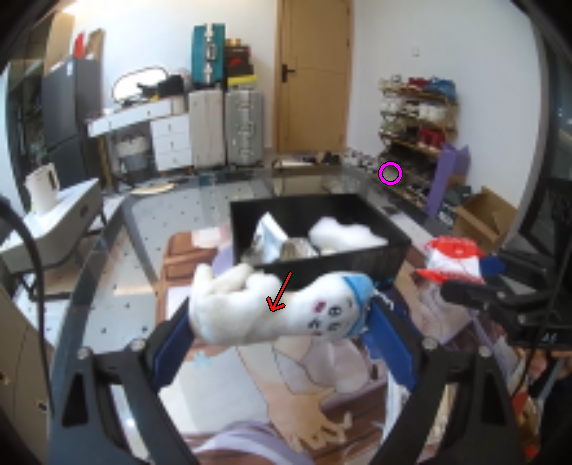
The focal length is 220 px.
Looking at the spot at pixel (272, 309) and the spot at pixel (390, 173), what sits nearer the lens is the spot at pixel (272, 309).
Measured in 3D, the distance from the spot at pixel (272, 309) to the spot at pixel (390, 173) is 201.0 cm.
